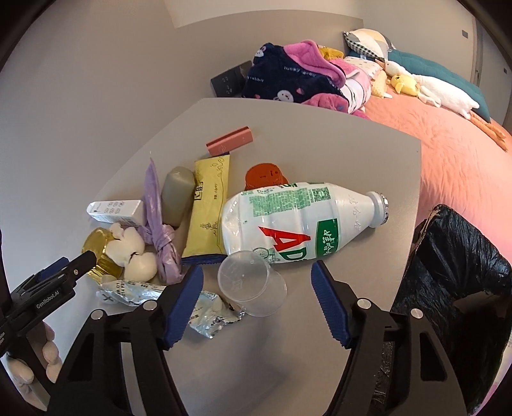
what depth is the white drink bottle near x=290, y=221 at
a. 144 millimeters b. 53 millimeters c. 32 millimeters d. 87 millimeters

a

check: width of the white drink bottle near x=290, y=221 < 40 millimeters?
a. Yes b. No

b

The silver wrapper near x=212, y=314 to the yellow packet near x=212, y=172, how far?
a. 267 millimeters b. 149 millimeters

b

